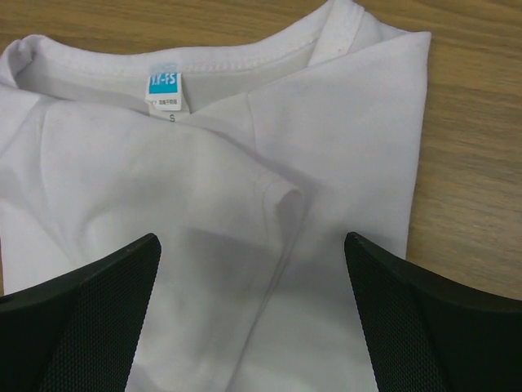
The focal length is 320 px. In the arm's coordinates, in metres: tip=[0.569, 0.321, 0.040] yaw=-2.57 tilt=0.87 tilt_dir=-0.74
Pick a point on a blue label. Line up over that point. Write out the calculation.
Blue label: at (164, 86)
Spot straight below the gripper: (256, 237)
Error right in the picture ≈ -0.047 m
Error up in the picture ≈ 0.077 m
Picture right, in the arm's axes = (cos(yaw), sin(yaw)) = (cos(-2.57), sin(-2.57)) = (-0.841, -0.541)
Picture up, in the arm's axes = (-sin(yaw), cos(yaw)) = (0.541, -0.841)
Move = error right × picture right + error up × picture up = -0.047 × (-0.841, -0.541) + 0.077 × (0.541, -0.841) = (0.081, -0.039) m
Goal = tip + move = (0.569, 0.321) + (0.081, -0.039) = (0.650, 0.282) m
Distance to move = √(0.081² + (-0.039)²) = 0.090 m
Already lined up (within 0.02 m)? 0.090 ≥ 0.02, so no
